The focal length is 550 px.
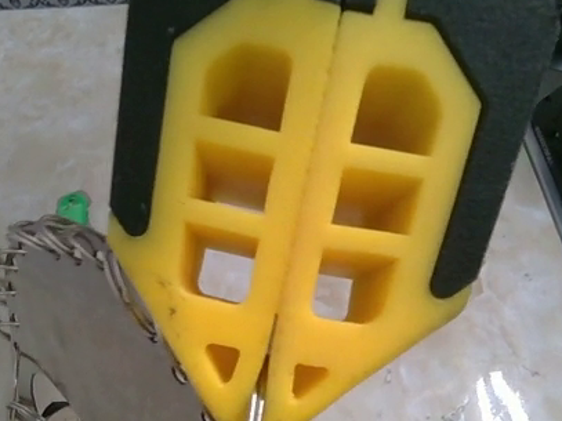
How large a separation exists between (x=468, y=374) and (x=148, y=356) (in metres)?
0.268

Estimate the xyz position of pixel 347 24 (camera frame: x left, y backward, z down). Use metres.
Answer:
(-0.008, -0.069, -0.023)

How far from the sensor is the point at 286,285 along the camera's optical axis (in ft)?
0.246

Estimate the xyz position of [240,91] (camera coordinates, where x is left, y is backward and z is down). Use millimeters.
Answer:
(6, -79, -17)

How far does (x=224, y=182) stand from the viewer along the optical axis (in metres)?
0.083

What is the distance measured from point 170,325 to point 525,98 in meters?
0.056

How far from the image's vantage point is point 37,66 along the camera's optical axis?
1.771 feet

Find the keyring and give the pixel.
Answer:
(87,341)

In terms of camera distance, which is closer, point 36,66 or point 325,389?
point 325,389

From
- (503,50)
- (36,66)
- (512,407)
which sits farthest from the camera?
(36,66)

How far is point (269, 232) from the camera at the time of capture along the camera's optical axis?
74 mm

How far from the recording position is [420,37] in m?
0.070

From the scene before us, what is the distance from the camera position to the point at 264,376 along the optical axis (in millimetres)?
80

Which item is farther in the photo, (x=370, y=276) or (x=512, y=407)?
(x=512, y=407)

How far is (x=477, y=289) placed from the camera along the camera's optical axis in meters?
0.370

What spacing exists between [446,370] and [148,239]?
301mm

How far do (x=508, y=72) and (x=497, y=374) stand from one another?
0.305 m

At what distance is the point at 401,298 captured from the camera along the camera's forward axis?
2.95 inches
